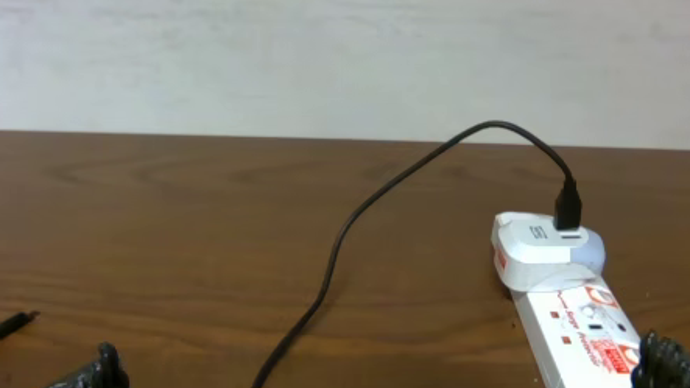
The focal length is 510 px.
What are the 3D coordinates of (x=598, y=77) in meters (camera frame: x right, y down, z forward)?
(0.294, -0.135, 0.572)

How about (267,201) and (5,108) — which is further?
(5,108)

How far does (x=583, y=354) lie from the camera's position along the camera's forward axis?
0.272 m

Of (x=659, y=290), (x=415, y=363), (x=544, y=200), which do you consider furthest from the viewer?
(x=544, y=200)

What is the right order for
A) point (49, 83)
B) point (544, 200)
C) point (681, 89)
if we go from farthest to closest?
point (49, 83) → point (681, 89) → point (544, 200)

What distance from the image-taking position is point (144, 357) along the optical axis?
1.049 feet

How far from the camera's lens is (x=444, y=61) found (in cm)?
57.6

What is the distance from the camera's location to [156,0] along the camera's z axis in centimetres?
56.3

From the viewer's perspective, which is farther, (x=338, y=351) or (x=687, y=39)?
(x=687, y=39)

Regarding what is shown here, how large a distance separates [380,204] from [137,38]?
0.338 meters

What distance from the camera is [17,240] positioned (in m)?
0.439

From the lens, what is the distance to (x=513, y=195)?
499 millimetres

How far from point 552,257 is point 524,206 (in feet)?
0.557

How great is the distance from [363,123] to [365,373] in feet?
1.210

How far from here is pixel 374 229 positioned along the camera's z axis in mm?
447

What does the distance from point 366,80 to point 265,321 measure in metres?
0.339

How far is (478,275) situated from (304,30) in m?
0.339

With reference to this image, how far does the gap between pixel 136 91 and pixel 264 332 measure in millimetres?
397

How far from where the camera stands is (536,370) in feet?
0.991

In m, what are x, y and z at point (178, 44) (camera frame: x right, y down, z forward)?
(-0.186, -0.167, 0.584)

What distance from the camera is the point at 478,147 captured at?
60.1 cm

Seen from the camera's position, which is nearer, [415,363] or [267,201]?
[415,363]

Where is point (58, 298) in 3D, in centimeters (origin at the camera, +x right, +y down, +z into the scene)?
(-20.6, 7.6, 37.1)
